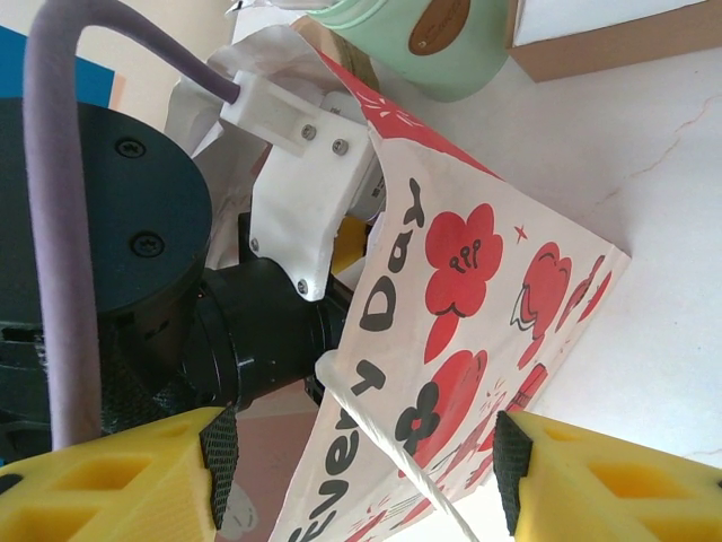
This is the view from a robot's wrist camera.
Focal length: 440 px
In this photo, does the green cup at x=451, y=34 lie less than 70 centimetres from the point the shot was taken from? Yes
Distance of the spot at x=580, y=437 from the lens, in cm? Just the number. 7.7
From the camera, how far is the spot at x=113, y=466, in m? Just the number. 0.072
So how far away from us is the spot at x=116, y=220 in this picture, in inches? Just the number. 3.3
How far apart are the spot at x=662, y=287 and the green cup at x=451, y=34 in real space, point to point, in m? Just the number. 0.226
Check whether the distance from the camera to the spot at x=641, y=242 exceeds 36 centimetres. No
